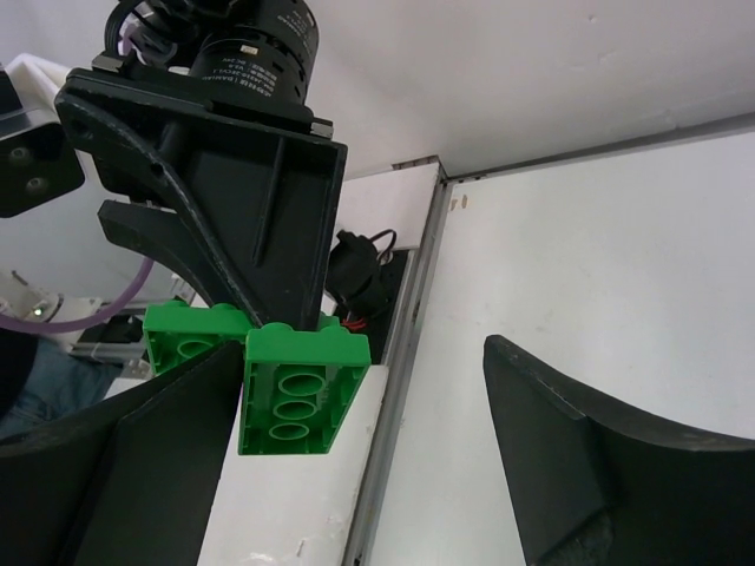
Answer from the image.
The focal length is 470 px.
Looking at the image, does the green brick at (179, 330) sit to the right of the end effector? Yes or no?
No.
